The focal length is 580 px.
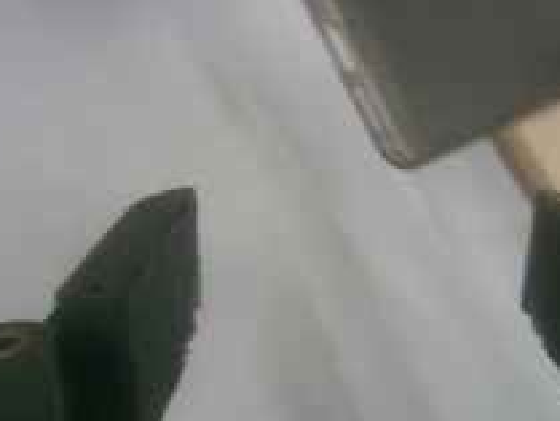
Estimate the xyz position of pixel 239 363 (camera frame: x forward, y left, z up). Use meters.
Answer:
(0.172, 0.011, -0.044)

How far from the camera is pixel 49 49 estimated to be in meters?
0.226

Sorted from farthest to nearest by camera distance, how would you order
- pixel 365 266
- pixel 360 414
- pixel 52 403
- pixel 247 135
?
pixel 247 135 → pixel 365 266 → pixel 360 414 → pixel 52 403

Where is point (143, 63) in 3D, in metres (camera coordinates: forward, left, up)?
(0.225, 0.052, 0.057)

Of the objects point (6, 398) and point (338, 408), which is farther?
point (338, 408)

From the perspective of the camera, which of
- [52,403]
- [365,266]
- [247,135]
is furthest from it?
[247,135]

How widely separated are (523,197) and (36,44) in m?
0.191

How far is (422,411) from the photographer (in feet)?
0.548

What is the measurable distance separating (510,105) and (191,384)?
0.114 meters

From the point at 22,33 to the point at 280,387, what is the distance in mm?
168

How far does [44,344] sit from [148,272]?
15 mm

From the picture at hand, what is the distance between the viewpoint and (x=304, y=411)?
6.55 inches

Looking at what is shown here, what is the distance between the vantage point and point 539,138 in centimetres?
21.4

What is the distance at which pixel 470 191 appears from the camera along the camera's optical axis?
7.96 inches

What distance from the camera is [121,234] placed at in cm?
8.3

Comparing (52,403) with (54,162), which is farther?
(54,162)

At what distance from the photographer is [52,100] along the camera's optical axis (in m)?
0.215

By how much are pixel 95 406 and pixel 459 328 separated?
0.442 feet

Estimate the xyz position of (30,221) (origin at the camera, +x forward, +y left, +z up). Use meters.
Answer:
(0.192, 0.080, -0.003)

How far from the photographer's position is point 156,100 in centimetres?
21.7

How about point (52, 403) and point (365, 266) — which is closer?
point (52, 403)

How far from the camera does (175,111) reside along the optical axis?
214 mm

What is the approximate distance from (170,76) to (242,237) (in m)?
0.073
